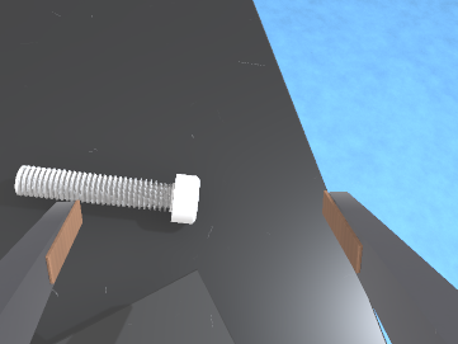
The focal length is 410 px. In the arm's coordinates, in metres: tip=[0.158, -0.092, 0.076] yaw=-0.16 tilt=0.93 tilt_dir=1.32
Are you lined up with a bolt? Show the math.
Bolt: at (112, 191)
Going straight down, the gripper lands at: (177, 296)
Error right in the picture ≈ -0.043 m
Error up in the picture ≈ 0.058 m
Picture right, in the arm's axes = (cos(yaw), sin(yaw)) = (cos(-0.16), sin(-0.16)) = (0.987, -0.159)
Picture up, in the arm's axes = (-sin(yaw), cos(yaw)) = (0.159, 0.987)
Move = error right × picture right + error up × picture up = -0.043 × (0.987, -0.159) + 0.058 × (0.159, 0.987) = (-0.033, 0.064) m
Goal = tip + move = (0.158, -0.092) + (-0.033, 0.064) = (0.125, -0.028) m
Distance to move = √((-0.033)² + 0.064²) = 0.072 m
Lined up (within 0.02 m)? 0.072 ≥ 0.02, so no
